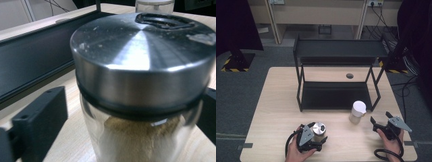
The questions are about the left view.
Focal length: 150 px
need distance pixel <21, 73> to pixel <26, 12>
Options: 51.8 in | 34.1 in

51.8 in

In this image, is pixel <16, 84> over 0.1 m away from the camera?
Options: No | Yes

Yes

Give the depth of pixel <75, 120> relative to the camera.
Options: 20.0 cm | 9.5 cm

20.0 cm

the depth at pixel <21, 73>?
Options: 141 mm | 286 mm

286 mm

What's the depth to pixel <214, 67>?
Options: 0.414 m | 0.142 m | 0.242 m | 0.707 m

0.242 m

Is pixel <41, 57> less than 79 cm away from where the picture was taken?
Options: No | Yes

Yes

